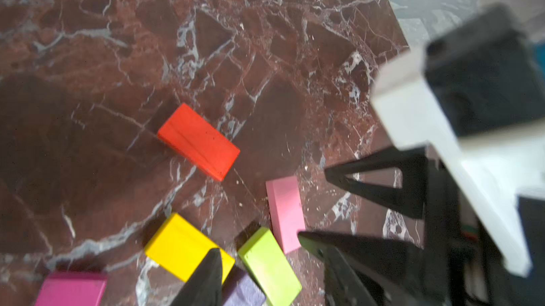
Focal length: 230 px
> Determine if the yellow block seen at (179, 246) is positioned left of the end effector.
yes
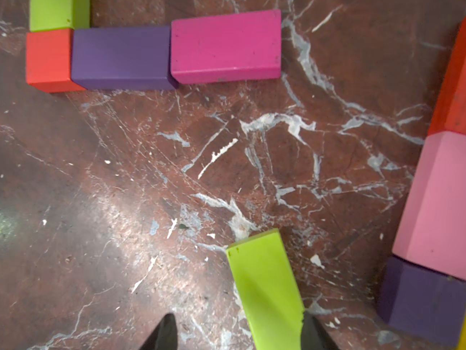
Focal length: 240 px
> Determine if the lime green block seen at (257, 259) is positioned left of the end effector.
no
